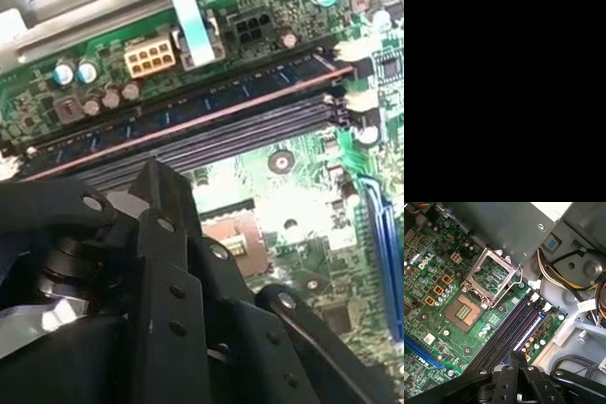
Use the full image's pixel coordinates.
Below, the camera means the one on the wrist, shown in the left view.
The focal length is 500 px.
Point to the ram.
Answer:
(184,101)

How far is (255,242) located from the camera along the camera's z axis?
251 mm

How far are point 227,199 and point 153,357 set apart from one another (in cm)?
17.1

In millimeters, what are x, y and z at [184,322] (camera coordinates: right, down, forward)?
(-3, 20, 84)

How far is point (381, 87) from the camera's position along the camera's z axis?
0.218 metres

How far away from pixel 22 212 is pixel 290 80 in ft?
0.388

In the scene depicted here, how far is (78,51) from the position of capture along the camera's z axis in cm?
19.9

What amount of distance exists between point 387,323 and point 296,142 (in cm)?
12.3

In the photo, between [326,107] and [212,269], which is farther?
[326,107]

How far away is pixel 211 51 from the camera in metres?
0.182

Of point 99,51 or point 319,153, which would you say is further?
point 319,153

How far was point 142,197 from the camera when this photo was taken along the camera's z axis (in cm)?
14.2

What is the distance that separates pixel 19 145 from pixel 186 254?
133mm

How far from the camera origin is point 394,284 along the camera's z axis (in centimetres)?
26.1

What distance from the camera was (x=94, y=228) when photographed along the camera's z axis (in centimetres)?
10.8

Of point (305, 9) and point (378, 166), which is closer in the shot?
point (305, 9)

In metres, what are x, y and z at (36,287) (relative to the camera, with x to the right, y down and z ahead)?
(-0.035, 0.018, 0.102)

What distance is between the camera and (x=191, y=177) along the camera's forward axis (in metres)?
0.232
